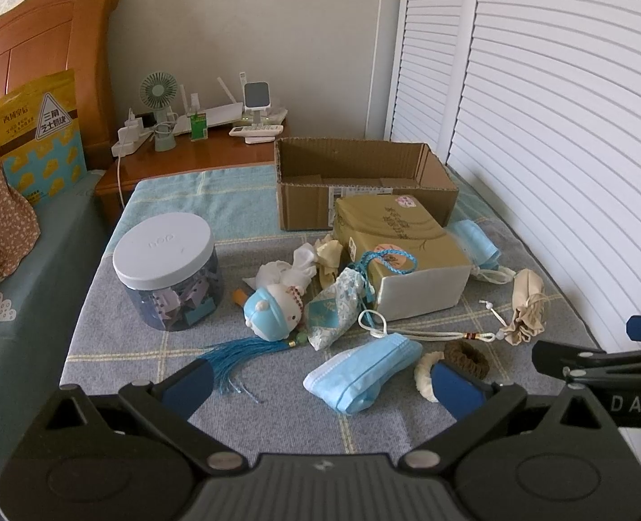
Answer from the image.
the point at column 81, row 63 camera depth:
59.7 cm
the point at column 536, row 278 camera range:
26.9 cm
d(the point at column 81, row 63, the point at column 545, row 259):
109.3 cm
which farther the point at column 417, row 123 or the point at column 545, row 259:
the point at column 417, row 123
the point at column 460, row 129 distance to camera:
57.4 cm
